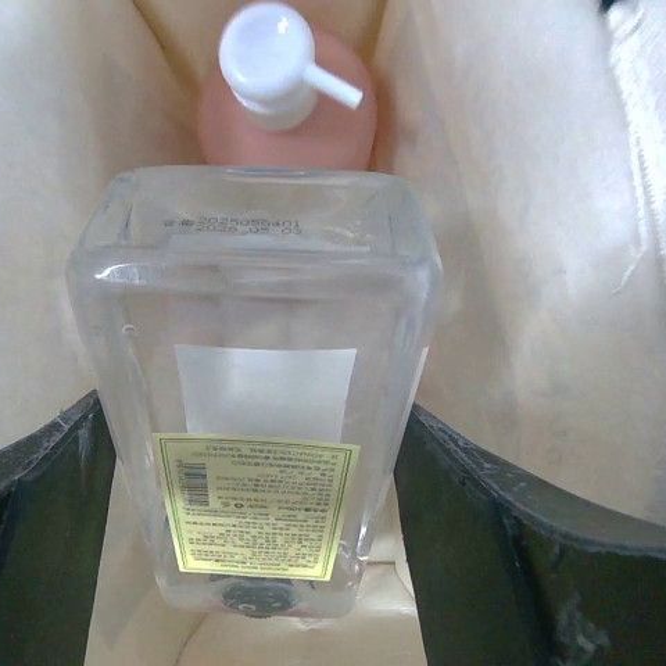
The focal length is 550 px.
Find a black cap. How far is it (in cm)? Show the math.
Location: (258, 598)
Edge pixels: (222, 598), (296, 598)
Size in the image = 296 - 222 = 74 px
Real size ~ 2.2 cm
Distance = focal length * real size / size in the image = 550 * 2.2 / 74 = 16.4 cm
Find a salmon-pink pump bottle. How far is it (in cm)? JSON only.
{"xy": [358, 126], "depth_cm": 21.4}
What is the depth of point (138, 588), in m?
0.232
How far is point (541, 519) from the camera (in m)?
0.071
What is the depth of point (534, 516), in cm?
7.3
